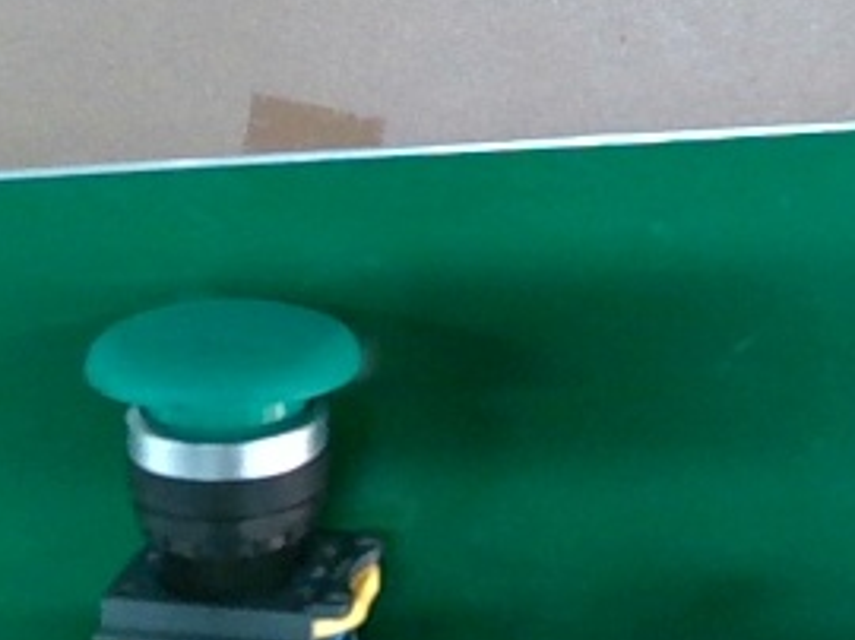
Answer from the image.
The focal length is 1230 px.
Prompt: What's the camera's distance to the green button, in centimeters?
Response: 17.6 cm

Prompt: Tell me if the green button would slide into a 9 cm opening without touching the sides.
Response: yes

